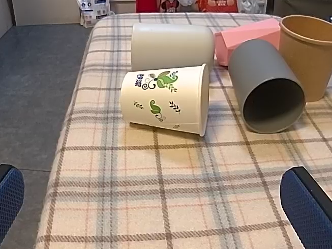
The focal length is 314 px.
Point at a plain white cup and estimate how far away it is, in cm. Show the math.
Location: (171, 45)
Edge pixels: (130, 47), (214, 48)
Apparent span = sqrt((214 - 130)^2 + (48 - 47)^2) = 84 px
Physical span: about 10.2 cm
Depth = focal length * physical span / apparent span = 314 * 10.2 / 84 = 38.1 cm
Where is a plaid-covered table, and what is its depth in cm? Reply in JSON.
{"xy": [188, 230], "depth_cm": 22.4}
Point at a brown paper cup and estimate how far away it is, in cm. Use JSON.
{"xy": [312, 55], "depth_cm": 33.1}
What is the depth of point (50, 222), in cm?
22.6
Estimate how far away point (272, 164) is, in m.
0.281
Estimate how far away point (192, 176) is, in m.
0.273
